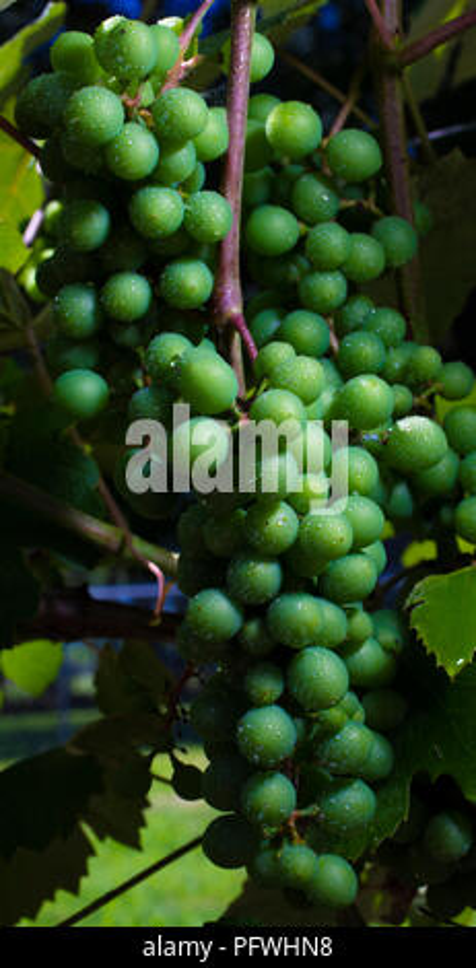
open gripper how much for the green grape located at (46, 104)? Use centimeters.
1.6 cm
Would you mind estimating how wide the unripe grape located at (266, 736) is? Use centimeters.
1.3 cm
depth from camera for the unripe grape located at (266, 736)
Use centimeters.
33.2 cm
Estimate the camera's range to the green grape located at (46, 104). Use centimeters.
35.1 cm
